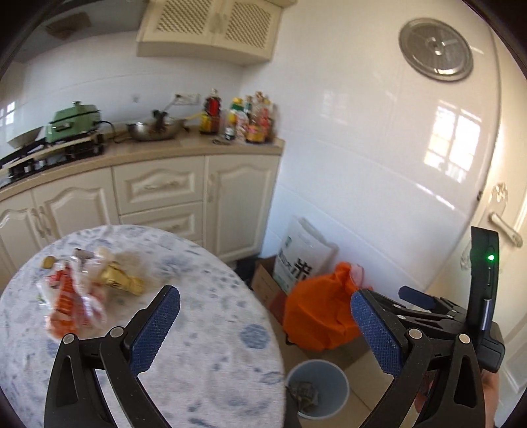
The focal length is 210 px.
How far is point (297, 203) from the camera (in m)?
1.03
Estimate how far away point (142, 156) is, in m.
0.66
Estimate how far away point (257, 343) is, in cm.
24.0
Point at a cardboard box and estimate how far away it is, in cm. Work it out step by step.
Position in the image: (267, 291)
Endpoints: (259, 260), (277, 321)
Size in the image = √((277 - 259)² + (321 - 260)²) = 64 px
Real size ≈ 34.5 cm
Depth = focal length · real size / size in the image = 210 · 34.5 / 64 = 113.2 cm
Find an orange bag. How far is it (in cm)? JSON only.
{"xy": [319, 321], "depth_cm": 68.0}
